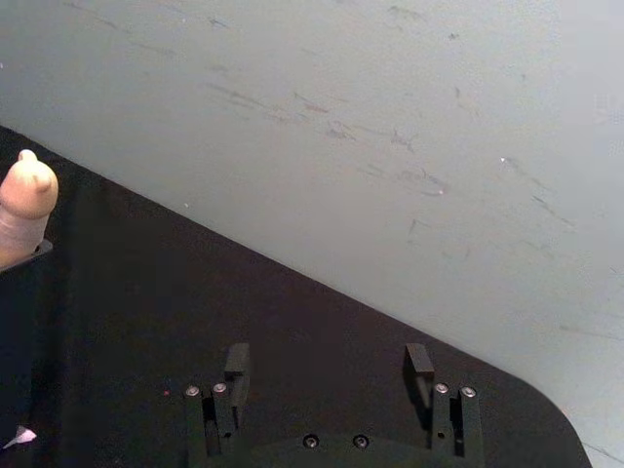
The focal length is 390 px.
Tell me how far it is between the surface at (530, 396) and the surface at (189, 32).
52.8 cm
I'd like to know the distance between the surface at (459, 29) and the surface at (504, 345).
32.9 cm
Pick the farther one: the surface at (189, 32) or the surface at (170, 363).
the surface at (189, 32)
